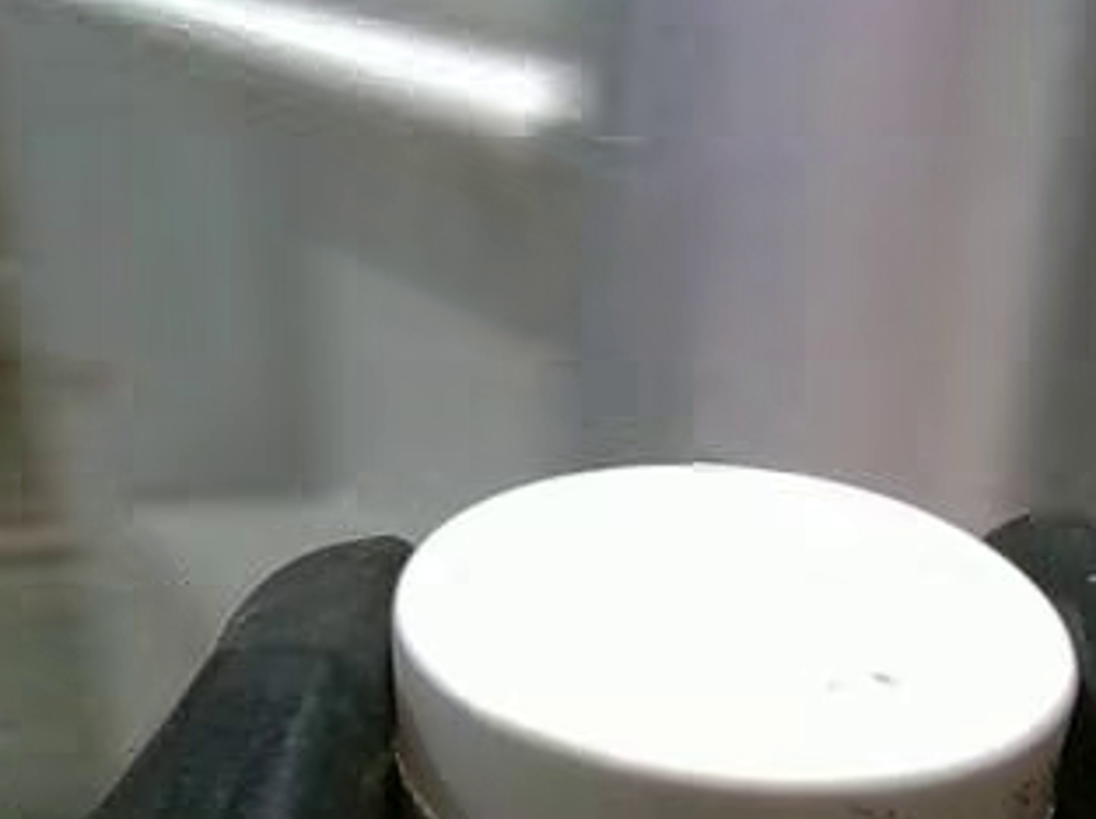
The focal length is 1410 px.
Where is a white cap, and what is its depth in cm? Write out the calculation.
Position in the image: (733, 719)
Edge pixels: (404, 777), (1048, 777)
Span in the image = 1048 − 404 = 644 px
Actual span ≈ 3.2 cm
Depth = focal length × actual span ÷ span in the image = 1410 × 3.2 ÷ 644 = 7.0 cm
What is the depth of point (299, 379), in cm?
57.5
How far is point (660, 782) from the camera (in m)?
0.06
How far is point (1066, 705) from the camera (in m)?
0.07
